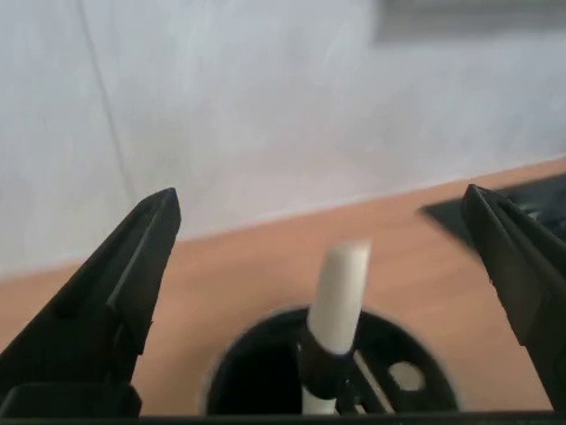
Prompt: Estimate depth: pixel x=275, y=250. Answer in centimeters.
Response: about 65.1 centimeters

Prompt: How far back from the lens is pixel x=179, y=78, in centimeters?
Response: about 57.6 centimeters

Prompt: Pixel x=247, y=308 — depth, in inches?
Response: about 21.0 inches

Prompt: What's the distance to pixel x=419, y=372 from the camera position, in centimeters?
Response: about 22.2 centimeters

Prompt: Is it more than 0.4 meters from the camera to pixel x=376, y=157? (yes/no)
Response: yes

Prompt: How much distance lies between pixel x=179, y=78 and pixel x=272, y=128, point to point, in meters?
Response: about 0.174 meters

